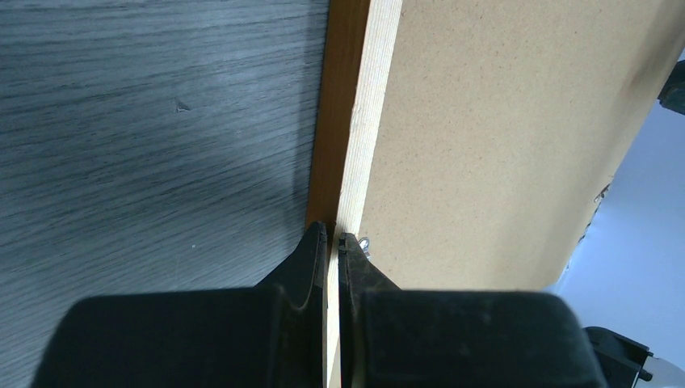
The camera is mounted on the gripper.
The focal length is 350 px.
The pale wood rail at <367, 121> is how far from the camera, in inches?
The pale wood rail at <367, 121> sits about 5.0 in away.

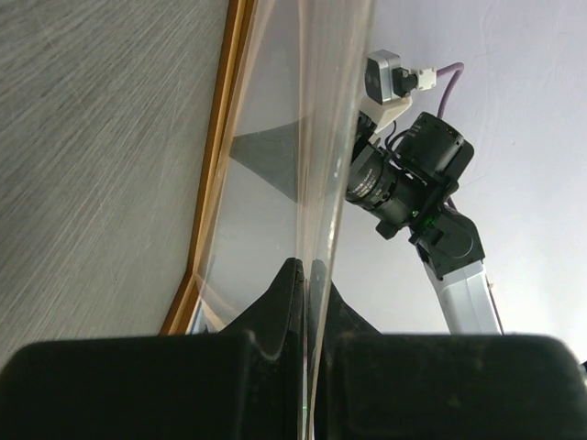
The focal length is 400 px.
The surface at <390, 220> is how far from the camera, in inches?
The surface at <390, 220> sits about 17.4 in away.

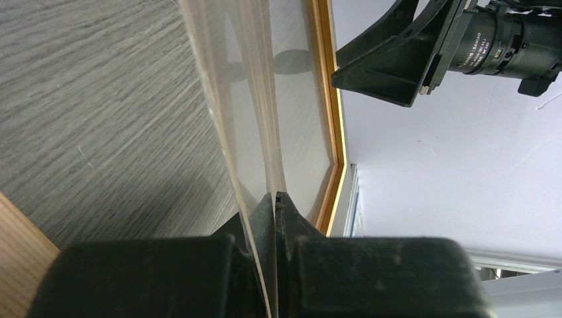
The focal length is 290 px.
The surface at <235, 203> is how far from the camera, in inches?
The surface at <235, 203> sits about 6.8 in away.

